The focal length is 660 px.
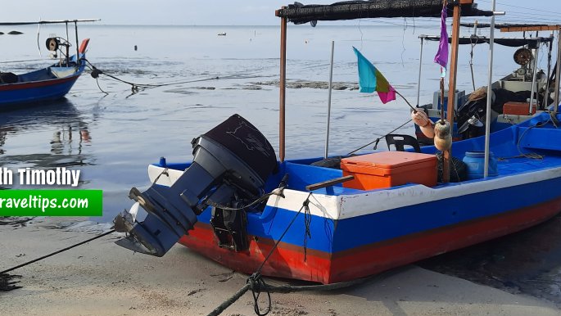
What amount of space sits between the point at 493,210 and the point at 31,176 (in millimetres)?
8497

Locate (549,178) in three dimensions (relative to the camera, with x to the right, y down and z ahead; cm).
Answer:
(356, 27, 909)

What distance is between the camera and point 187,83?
1436 inches

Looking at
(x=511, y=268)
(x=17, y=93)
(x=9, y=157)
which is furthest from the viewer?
(x=17, y=93)

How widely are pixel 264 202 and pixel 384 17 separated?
285 centimetres

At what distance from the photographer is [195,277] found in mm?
7107

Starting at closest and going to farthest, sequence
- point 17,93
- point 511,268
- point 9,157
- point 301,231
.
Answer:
1. point 301,231
2. point 511,268
3. point 9,157
4. point 17,93

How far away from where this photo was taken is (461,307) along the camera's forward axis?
21.7 ft

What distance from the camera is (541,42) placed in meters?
16.7

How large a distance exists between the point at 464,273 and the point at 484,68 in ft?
146

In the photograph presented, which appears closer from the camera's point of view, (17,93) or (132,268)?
(132,268)

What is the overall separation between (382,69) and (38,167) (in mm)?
35744

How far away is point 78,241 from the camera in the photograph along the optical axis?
27.4 feet

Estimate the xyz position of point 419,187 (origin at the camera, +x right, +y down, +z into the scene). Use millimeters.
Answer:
(1415, 297, 6897)

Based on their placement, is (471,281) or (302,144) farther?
(302,144)

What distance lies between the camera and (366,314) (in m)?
6.30

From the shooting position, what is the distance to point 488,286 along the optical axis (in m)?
7.39

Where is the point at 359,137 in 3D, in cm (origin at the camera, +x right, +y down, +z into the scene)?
(218, -55, 1854)

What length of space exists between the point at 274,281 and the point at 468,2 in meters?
3.56

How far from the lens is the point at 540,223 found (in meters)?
9.86

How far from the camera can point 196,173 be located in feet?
21.2

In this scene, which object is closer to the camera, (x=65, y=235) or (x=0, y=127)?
(x=65, y=235)

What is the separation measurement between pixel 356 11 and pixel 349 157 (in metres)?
1.70
